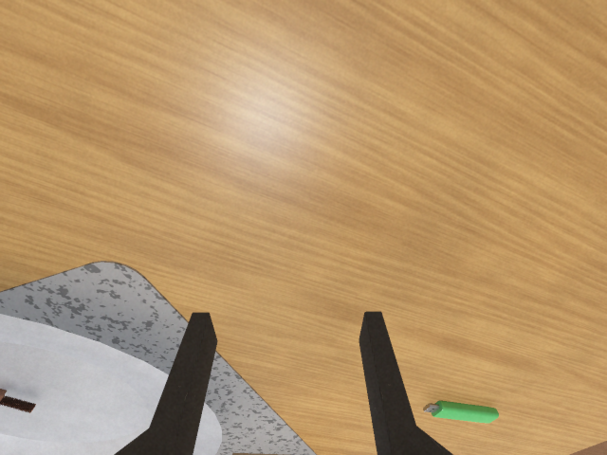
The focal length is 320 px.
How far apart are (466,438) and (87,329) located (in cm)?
26.4

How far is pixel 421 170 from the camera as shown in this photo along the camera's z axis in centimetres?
10.1

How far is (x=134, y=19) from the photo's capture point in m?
0.075

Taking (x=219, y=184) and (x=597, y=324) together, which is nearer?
(x=219, y=184)

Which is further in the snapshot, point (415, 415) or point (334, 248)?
point (415, 415)

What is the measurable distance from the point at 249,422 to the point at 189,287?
5.21 inches

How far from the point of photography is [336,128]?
9.2 cm

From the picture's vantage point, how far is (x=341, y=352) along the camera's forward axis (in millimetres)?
164

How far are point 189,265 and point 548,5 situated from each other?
0.131 m

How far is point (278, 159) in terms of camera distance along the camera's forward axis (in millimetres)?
98

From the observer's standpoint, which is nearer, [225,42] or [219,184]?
[225,42]

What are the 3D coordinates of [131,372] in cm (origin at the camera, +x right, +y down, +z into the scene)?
(-7.8, 6.6, 14.6)

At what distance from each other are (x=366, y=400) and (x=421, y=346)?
0.062 meters

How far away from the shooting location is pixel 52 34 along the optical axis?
0.252 ft

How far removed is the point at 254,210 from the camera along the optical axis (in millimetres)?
109

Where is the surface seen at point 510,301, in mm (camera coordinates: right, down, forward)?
(92, 33, 142)

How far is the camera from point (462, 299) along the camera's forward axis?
140 mm
